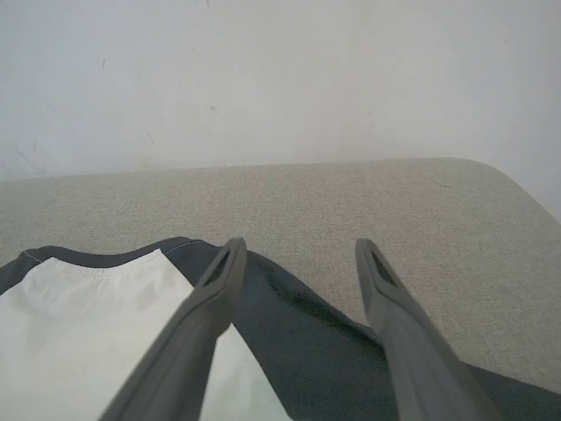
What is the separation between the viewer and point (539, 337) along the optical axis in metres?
0.195

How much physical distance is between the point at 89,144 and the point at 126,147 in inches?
2.59

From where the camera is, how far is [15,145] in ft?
1.821

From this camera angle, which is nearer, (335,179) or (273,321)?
(273,321)

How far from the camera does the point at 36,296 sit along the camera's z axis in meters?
0.245

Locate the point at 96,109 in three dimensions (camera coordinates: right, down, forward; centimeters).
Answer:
(-31.1, -17.1, 50.2)

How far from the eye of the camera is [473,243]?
27.0 centimetres

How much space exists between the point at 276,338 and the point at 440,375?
156mm

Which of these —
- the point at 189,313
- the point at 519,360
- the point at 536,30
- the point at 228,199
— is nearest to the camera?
the point at 189,313

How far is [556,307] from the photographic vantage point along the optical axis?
21.4 centimetres

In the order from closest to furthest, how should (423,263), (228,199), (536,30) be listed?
1. (423,263)
2. (228,199)
3. (536,30)

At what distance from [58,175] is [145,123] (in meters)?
0.238

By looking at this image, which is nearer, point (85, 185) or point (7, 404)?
point (7, 404)

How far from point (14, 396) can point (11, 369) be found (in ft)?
0.069

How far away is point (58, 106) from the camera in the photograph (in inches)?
19.69

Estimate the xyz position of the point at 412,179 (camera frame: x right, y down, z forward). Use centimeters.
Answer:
(17.3, -4.1, 37.0)

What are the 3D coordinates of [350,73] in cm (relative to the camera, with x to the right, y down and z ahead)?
(10.9, -21.5, 44.3)

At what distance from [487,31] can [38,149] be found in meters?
0.787

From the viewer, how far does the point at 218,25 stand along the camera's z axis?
410mm

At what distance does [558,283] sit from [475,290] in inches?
3.24

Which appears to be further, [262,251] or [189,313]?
[262,251]

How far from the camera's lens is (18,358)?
0.205 metres

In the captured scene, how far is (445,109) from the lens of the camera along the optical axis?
47.2cm
